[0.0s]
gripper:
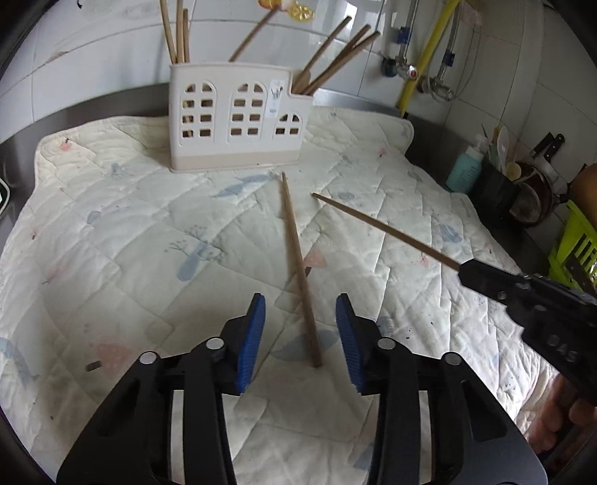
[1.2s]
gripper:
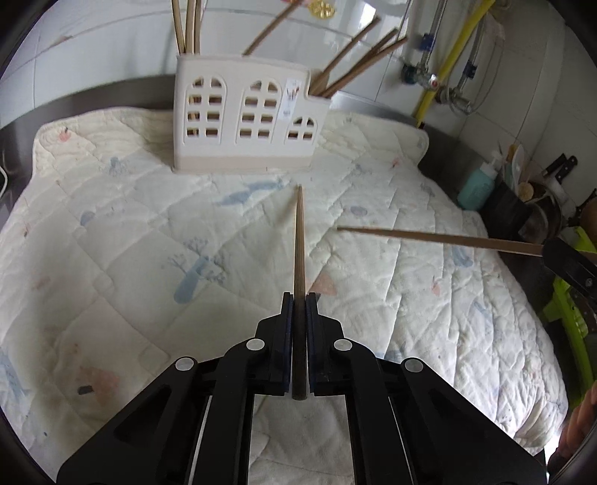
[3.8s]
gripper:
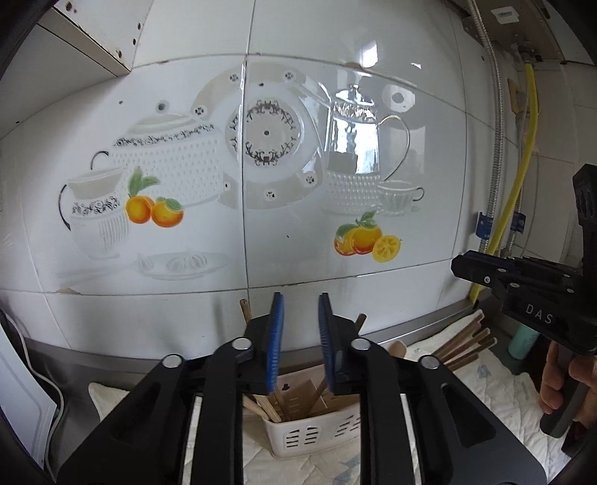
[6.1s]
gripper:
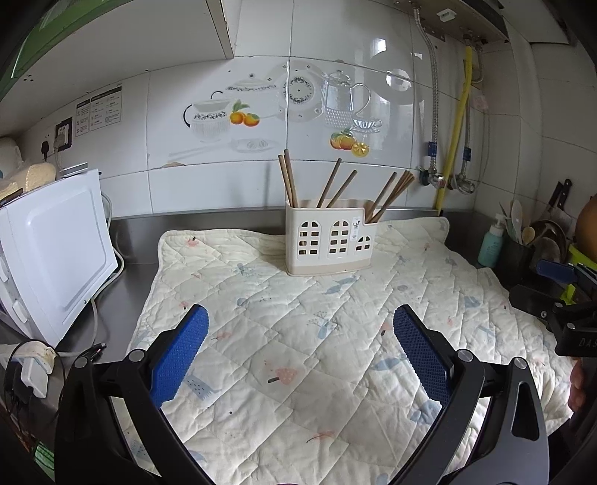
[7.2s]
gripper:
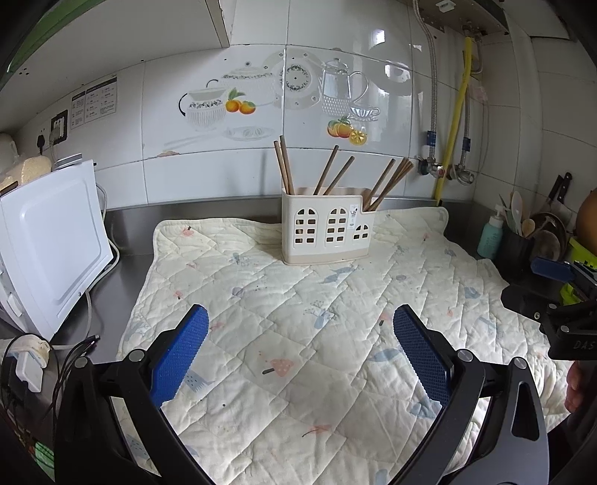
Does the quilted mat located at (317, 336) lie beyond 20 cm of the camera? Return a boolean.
True
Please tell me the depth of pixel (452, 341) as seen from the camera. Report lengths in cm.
Pixel (452, 341) sits about 26.3 cm away.
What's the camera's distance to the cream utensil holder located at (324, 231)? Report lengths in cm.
Close to 44.4 cm.
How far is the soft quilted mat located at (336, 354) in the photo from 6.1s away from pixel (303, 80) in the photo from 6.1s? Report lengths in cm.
About 53.2 cm, straight-line.
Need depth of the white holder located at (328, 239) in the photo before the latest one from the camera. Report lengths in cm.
I'd say 44.8 cm.
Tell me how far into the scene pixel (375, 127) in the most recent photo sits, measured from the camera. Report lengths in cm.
Its depth is about 48.9 cm.
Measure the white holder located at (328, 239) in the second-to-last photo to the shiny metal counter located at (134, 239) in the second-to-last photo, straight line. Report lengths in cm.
My estimate is 47.9 cm.
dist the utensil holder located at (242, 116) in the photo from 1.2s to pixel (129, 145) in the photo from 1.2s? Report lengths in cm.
My estimate is 19.0 cm.
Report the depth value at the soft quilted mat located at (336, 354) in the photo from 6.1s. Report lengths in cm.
About 28.3 cm from the camera.
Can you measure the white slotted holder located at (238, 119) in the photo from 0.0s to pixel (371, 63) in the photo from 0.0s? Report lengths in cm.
It's about 31.7 cm.
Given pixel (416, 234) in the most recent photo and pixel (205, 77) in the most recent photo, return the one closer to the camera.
It looks like pixel (205, 77) in the most recent photo is nearer.
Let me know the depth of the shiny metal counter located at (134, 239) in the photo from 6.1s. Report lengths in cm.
47.7 cm from the camera.
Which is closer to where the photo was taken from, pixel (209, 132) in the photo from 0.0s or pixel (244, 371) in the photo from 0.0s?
Pixel (244, 371) in the photo from 0.0s is in front.
